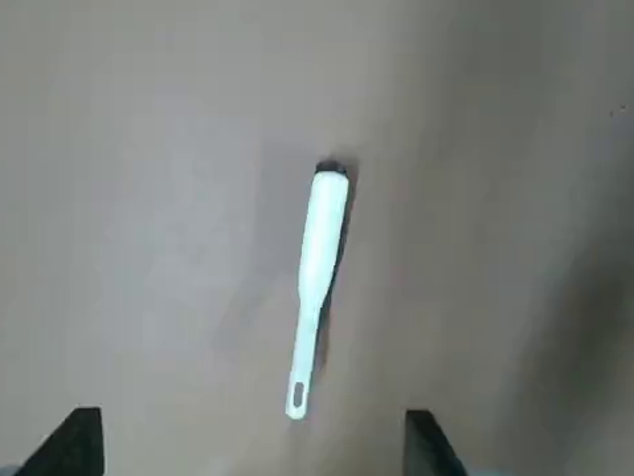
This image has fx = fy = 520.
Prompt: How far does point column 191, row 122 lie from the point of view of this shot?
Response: 587 millimetres or so.

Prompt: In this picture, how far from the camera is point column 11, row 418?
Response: Around 656 millimetres.

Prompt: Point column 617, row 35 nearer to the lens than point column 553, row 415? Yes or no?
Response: yes

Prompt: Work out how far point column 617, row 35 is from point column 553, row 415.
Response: Close to 456 millimetres.

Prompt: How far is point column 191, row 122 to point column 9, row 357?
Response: I'd say 389 millimetres.

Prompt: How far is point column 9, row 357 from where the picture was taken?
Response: Roughly 639 millimetres from the viewpoint.

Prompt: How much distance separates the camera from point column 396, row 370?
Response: Maybe 652 millimetres.

